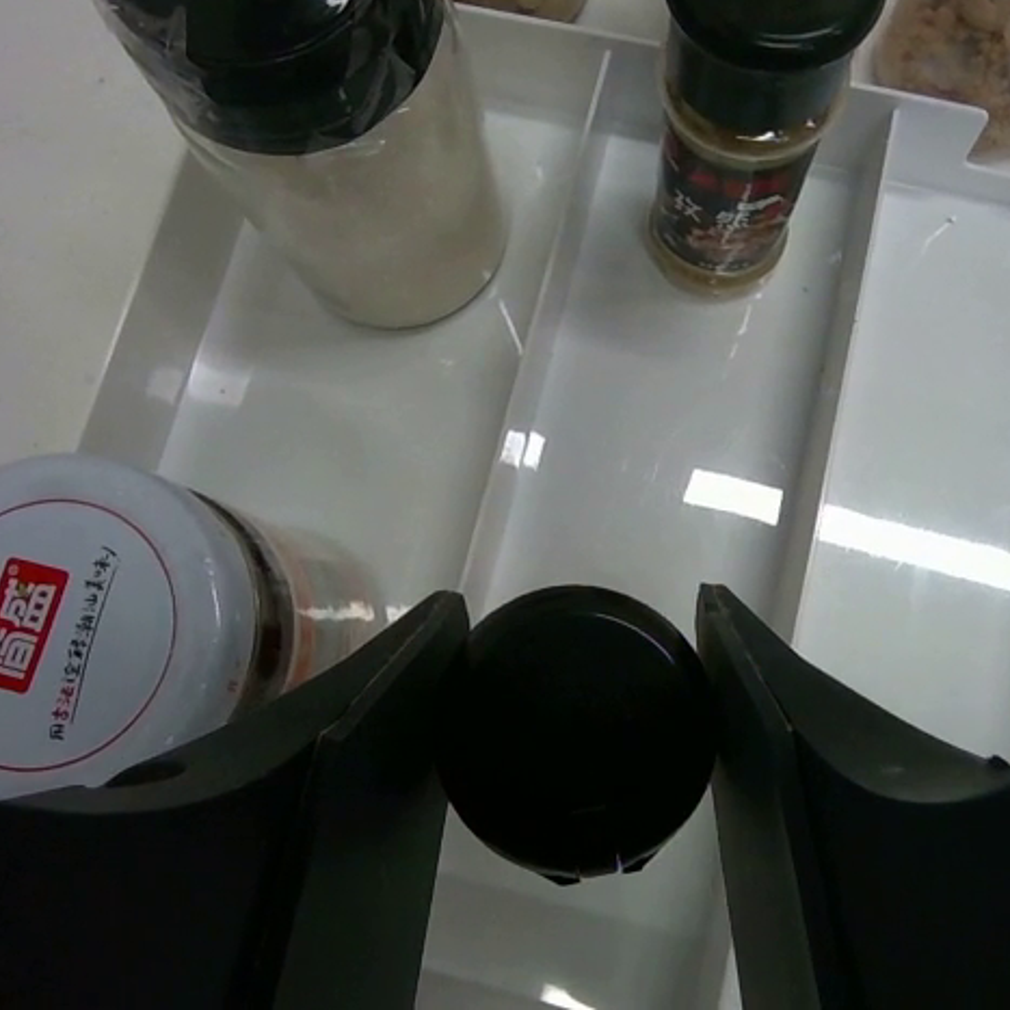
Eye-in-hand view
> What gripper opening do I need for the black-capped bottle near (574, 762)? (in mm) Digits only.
40
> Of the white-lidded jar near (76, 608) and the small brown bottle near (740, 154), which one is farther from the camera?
small brown bottle
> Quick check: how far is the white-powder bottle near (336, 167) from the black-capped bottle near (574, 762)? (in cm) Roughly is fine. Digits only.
12
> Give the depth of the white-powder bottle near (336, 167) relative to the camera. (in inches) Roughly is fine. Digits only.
7
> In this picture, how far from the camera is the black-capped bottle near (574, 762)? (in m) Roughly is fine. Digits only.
0.12
